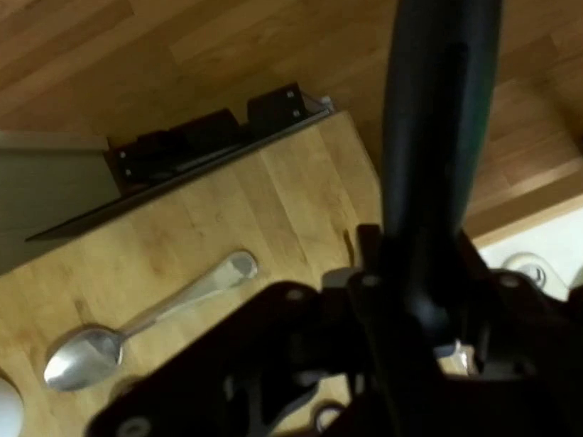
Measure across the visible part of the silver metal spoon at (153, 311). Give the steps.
Physical span ~ 18.5 cm
Opposite edges: (47, 385), (243, 250)
Span in the image = sqrt((243 - 47)**2 + (385 - 250)**2) = 238 px
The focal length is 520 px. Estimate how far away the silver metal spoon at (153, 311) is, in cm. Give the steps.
Depth = focal length * physical span / span in the image = 520 * 18.5 / 238 = 40.4 cm
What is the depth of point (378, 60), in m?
1.266
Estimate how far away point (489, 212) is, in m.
0.487
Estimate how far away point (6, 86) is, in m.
1.483
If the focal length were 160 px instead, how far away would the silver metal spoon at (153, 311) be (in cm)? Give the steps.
Depth = focal length * physical span / span in the image = 160 * 18.5 / 238 = 12.4 cm
